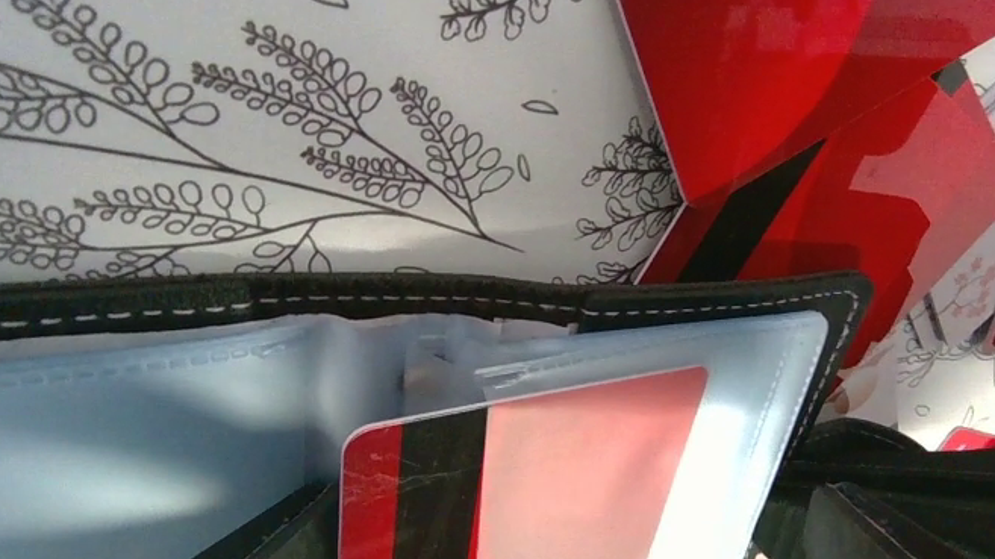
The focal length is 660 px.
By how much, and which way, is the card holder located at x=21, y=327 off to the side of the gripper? Just about 5.9cm left.
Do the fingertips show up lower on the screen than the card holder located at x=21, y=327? Yes.
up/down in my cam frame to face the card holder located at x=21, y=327 Move the hand up.
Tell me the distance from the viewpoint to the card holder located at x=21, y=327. Around 6.8cm.
